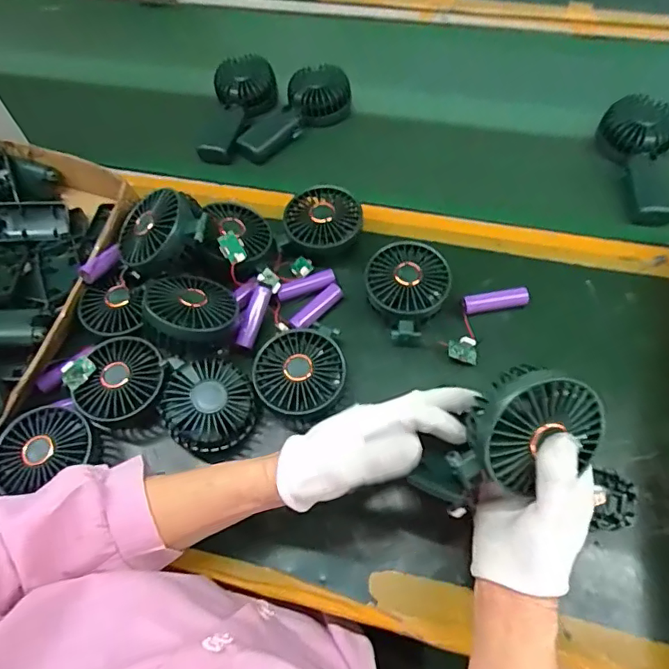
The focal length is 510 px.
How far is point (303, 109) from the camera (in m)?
0.674
